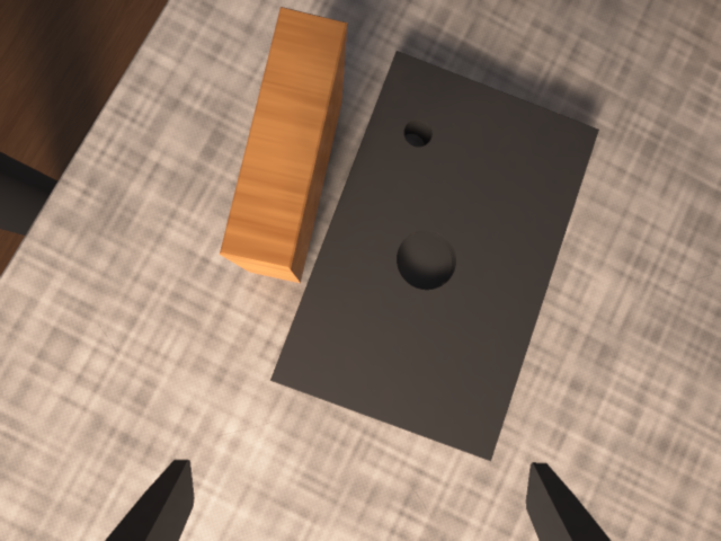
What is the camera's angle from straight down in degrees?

7°

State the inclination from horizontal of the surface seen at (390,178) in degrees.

0°

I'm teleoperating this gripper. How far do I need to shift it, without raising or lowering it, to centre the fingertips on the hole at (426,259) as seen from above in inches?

3.1 in

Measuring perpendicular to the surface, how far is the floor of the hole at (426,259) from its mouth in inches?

0.4 in

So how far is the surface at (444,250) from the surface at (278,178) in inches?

4.1 in

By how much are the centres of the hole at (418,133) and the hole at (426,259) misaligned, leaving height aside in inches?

2.5 in

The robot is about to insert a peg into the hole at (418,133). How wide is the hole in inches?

0.6 in

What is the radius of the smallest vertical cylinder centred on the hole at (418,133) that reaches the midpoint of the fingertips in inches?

5.3 in

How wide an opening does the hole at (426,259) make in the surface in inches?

1.2 in

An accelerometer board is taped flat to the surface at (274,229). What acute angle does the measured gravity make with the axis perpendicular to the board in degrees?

0°

